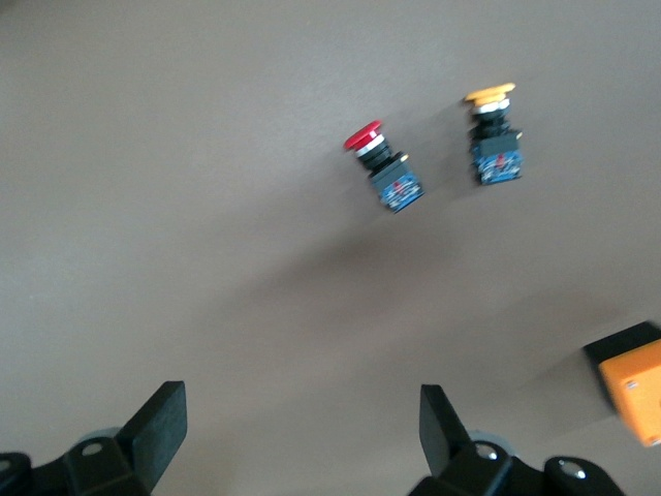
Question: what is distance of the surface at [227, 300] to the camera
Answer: 0.42 m

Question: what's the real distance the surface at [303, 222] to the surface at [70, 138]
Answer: 0.24 m

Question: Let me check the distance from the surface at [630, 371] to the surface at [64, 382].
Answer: 0.59 m

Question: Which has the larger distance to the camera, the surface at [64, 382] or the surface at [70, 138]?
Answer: The surface at [64, 382]

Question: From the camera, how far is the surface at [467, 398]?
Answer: 0.44 m

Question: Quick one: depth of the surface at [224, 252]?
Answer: 0.40 m

